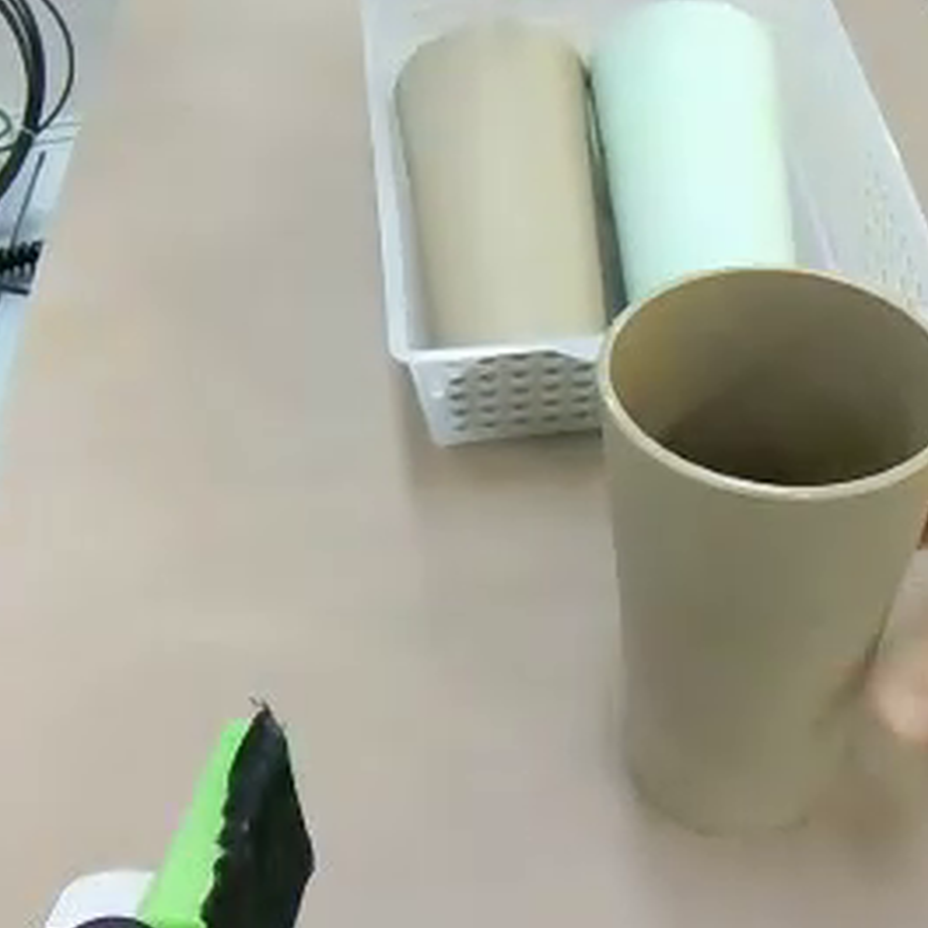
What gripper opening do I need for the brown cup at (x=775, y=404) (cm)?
approx. 7.3 centimetres
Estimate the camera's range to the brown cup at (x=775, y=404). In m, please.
approx. 0.354 metres
